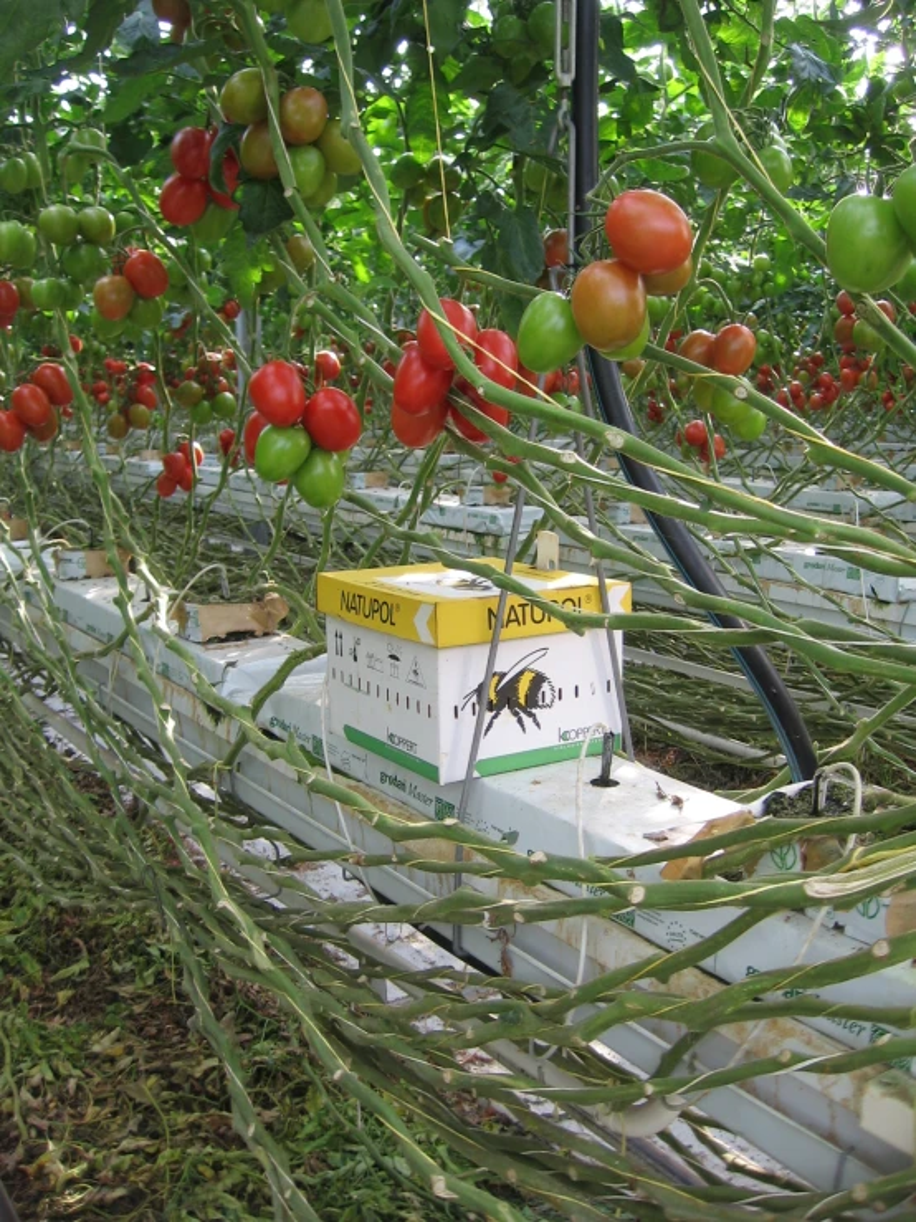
1. Order the cluster of tomatoes at pixel 612,285 and the beehive box lid by distance to the camera: which is closest?
The cluster of tomatoes
2. In the actual world, the spot at 300,136 is how far from the green tomato at pixel 867,243?
0.76m
3. Compute the norm of the vector from the cluster of tomatoes at pixel 612,285 to the beehive box lid at pixel 457,601.
0.54m
4. Does the gap between the lens and the green tomato at pixel 867,243 exceed 2.2m?
No
5. Say the depth of the spot at 635,214.
1.18m
6. How far do you reckon the spot at 472,789 is from the spot at 635,214?
0.72m
7. Say how far the spot at 561,840 is from the red tomato at pixel 648,232.
0.65m
